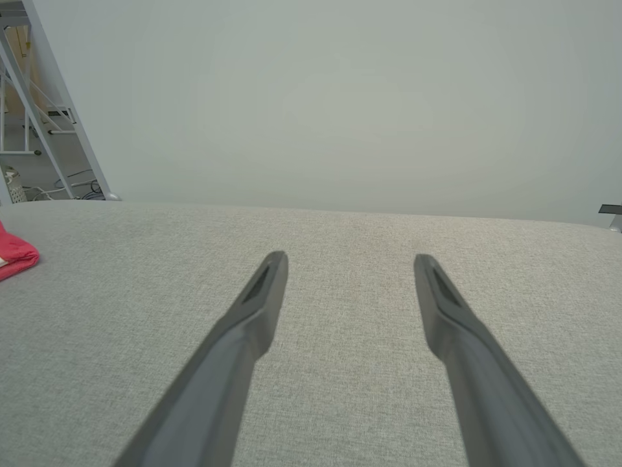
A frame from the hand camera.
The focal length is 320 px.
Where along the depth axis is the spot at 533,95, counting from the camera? roughly 513 millimeters
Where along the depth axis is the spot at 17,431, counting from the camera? roughly 226 millimeters
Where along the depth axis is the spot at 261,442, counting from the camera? roughly 206 millimeters
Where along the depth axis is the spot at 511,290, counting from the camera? roughly 300 millimeters
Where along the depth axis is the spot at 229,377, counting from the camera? roughly 68 millimeters
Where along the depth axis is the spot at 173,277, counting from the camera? roughly 347 millimeters
